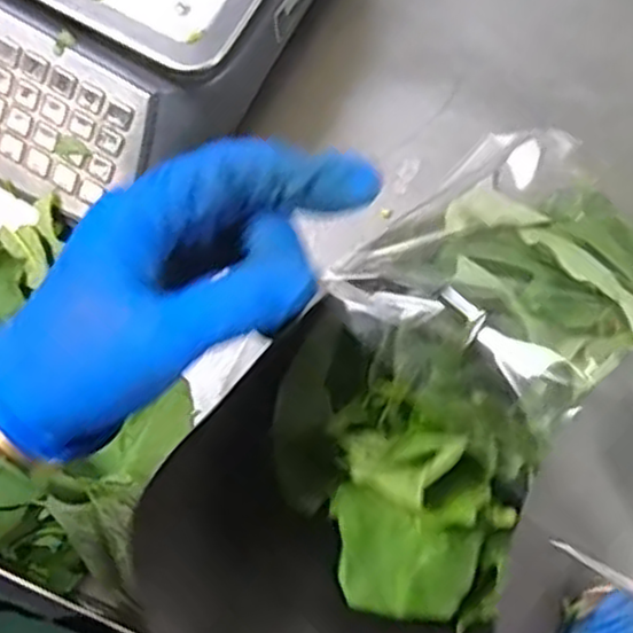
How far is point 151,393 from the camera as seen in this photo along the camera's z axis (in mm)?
276

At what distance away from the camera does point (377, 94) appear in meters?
0.602

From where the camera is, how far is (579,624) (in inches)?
11.07

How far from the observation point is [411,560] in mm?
312

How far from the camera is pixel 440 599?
0.311 m

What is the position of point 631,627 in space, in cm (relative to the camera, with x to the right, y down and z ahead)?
(9.5, 9.5, 26.5)

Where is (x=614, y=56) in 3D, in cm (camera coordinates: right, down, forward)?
(21.8, -19.3, 63.5)

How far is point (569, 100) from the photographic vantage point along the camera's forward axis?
62.8 centimetres

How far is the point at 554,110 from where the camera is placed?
2.053ft

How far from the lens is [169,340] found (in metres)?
0.266

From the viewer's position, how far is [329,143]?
0.605m

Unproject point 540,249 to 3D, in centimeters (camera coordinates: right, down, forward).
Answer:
(8.6, -2.6, 33.2)
